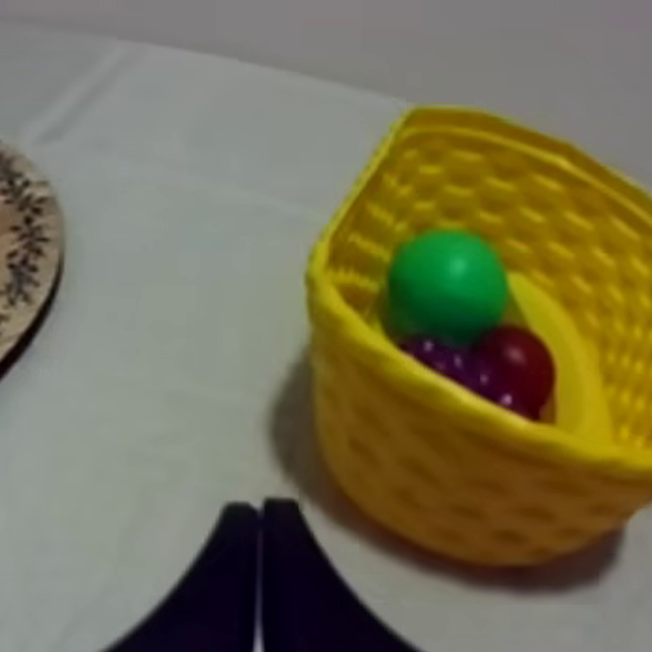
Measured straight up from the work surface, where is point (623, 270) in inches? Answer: Roughly 2.3 inches
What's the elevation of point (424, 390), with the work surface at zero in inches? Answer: Roughly 3.9 inches
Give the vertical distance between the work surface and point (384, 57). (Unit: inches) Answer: Roughly 1.3 inches
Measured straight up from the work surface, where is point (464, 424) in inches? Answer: Roughly 3.7 inches
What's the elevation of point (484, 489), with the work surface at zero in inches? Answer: Roughly 2.5 inches
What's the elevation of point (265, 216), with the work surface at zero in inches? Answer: Roughly 0.0 inches
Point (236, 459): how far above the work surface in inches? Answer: Roughly 0.0 inches
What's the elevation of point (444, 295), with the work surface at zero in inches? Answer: Roughly 2.3 inches
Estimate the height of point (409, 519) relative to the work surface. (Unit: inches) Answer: Roughly 0.9 inches
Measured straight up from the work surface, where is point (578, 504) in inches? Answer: Roughly 2.8 inches
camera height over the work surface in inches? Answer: Roughly 10.5 inches
